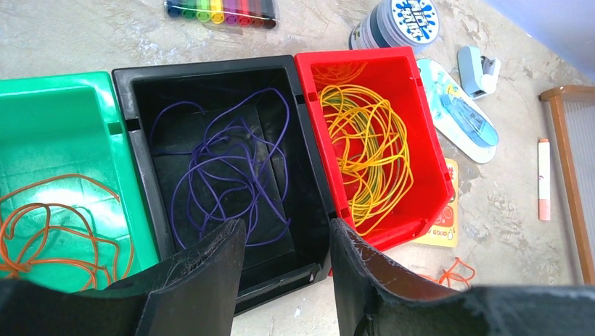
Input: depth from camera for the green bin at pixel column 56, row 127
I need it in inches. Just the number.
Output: 8
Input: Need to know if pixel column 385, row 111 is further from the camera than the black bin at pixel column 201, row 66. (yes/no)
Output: Yes.
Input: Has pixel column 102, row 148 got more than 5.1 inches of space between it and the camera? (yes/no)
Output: Yes.
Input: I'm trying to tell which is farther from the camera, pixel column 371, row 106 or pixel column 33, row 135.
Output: pixel column 371, row 106
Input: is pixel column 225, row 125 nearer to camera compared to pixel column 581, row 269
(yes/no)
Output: Yes.
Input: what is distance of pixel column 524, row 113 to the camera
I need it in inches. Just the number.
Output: 18
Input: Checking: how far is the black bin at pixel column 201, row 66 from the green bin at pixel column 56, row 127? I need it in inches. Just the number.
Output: 4
